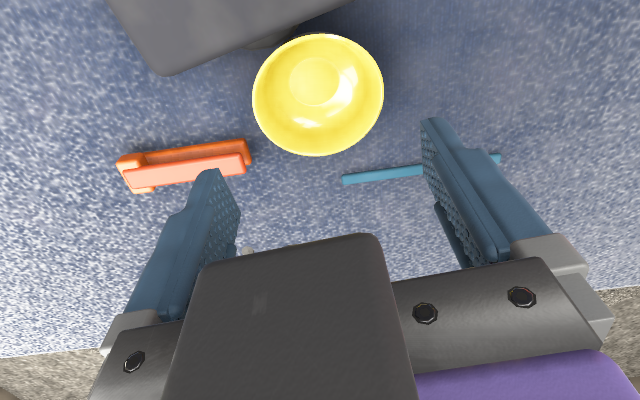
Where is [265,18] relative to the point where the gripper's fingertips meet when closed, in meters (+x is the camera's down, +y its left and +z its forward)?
(-0.077, 0.028, 0.015)

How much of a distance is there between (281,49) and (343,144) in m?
0.07

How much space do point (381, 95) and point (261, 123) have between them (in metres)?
0.08

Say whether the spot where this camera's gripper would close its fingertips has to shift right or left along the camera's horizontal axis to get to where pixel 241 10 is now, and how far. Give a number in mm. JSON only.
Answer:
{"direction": "left", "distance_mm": 40}

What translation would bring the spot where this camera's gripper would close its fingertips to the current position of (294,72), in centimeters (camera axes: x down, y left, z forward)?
(-6.9, 1.8, 6.6)

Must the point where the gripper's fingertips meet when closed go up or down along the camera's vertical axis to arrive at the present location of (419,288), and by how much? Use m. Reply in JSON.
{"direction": "down", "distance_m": 0.032}

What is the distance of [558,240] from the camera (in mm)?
81

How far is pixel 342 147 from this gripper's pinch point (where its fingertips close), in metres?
0.08

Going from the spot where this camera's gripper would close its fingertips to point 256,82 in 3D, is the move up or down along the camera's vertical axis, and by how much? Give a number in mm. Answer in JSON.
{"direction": "up", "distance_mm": 53}

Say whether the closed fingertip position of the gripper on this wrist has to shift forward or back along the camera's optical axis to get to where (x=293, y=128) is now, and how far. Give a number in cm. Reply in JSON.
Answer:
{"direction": "forward", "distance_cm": 8.3}

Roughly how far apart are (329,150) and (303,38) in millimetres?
76

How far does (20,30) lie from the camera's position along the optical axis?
21.3cm

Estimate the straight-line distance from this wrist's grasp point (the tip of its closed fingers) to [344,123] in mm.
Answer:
94

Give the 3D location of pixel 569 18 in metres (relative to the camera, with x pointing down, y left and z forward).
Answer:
(-0.115, -0.159, 0.220)

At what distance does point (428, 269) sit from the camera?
36.7 centimetres

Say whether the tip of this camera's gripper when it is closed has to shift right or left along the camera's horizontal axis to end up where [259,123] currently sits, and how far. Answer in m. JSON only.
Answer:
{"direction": "left", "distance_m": 0.039}

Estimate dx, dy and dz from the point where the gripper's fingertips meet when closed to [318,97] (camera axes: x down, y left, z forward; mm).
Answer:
(-57, 2, 81)

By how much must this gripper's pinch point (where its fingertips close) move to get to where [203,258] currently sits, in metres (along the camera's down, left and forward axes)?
(0.034, 0.043, -0.035)

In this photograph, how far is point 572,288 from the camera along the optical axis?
74 mm

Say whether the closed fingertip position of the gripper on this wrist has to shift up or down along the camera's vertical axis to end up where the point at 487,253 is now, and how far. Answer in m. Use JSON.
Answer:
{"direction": "down", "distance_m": 0.027}
